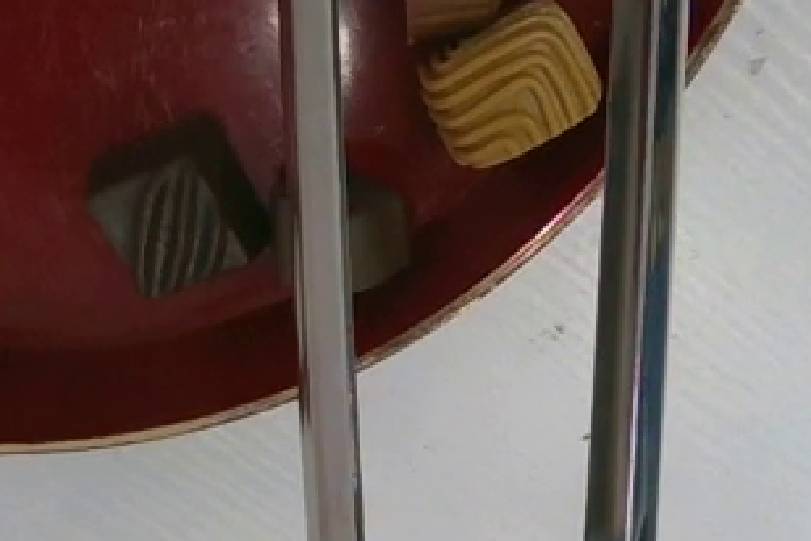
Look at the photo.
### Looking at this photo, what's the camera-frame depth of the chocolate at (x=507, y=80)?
18.1 cm

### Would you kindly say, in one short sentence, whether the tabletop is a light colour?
Yes, the tabletop is a light colour.

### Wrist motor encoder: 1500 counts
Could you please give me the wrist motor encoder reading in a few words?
1500 counts

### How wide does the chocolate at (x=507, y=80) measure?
2.8 cm

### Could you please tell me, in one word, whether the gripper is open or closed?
Open

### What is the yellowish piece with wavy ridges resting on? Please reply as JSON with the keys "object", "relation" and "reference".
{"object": "yellowish piece with wavy ridges", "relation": "on", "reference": "red dish"}

